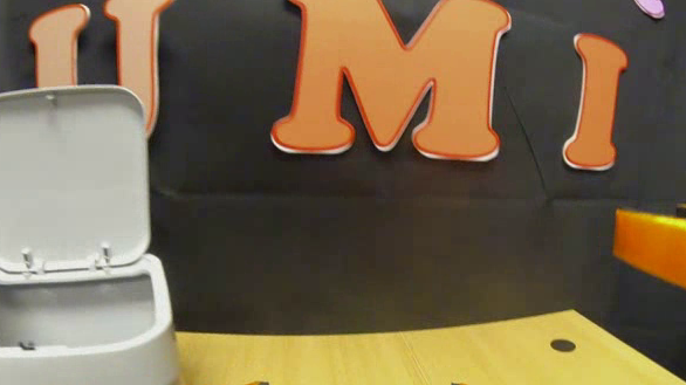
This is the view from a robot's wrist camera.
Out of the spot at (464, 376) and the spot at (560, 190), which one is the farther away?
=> spot at (560, 190)
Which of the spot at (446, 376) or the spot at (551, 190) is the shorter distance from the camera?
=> spot at (446, 376)
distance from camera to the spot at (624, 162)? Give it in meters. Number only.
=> 0.627
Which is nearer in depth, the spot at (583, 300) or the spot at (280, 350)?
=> spot at (280, 350)
